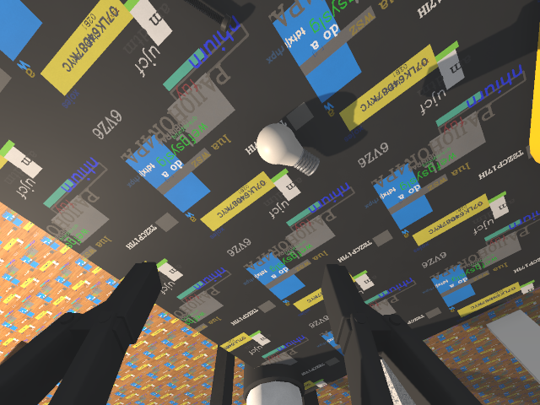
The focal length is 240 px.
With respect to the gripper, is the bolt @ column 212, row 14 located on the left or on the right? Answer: Left
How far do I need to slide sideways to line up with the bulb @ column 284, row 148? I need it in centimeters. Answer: Right 2.8cm
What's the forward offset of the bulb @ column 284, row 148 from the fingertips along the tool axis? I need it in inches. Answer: 2.8in
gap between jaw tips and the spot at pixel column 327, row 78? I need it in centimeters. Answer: 15.5cm
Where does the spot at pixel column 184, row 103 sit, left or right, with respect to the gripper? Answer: Left
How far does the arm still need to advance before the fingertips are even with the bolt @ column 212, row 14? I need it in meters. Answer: 0.094m
